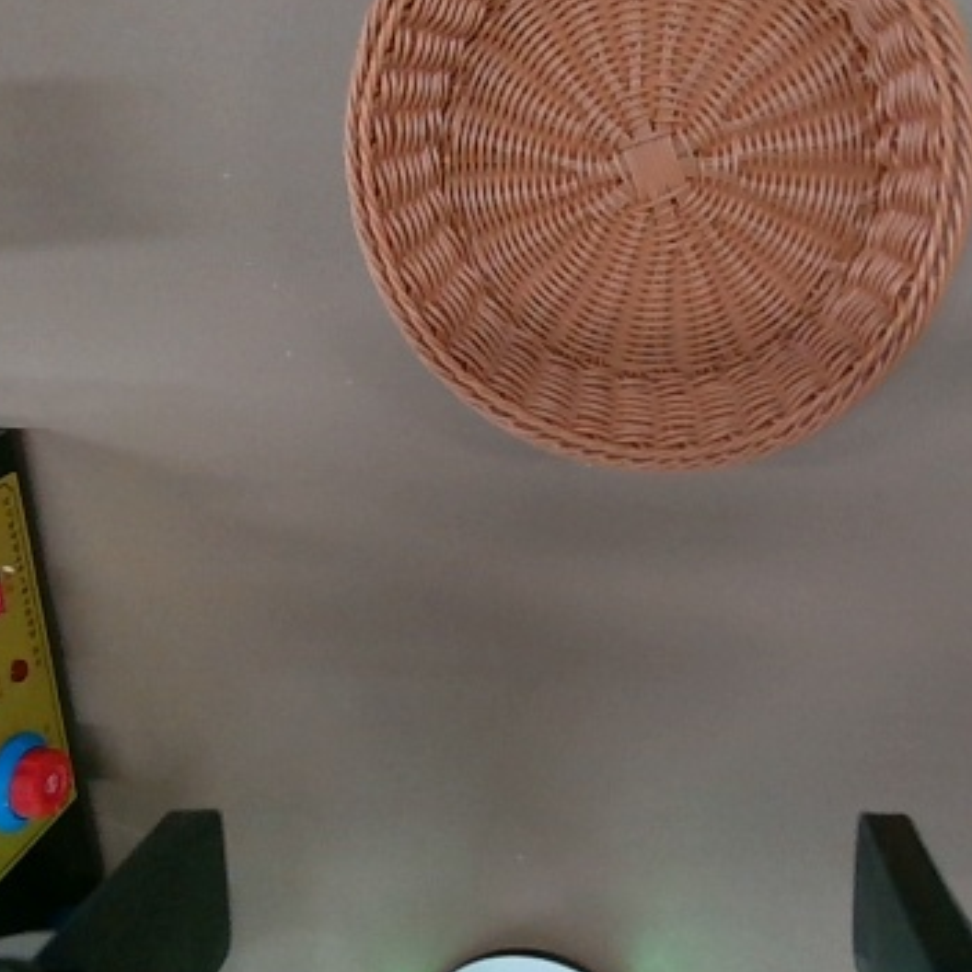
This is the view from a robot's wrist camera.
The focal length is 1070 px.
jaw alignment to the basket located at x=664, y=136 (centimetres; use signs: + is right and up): [+3, +16]
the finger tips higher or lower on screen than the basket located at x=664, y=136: lower
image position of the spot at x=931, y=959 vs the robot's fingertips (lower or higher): lower
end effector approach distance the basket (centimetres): 40
